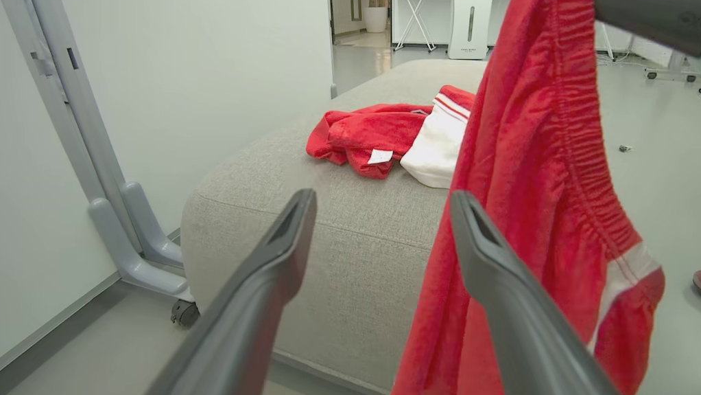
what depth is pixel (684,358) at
521mm

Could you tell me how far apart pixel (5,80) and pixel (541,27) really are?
693mm

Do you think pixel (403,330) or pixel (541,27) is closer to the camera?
pixel (541,27)

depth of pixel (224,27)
839mm

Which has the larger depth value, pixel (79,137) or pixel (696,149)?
pixel (696,149)

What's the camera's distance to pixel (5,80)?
488mm

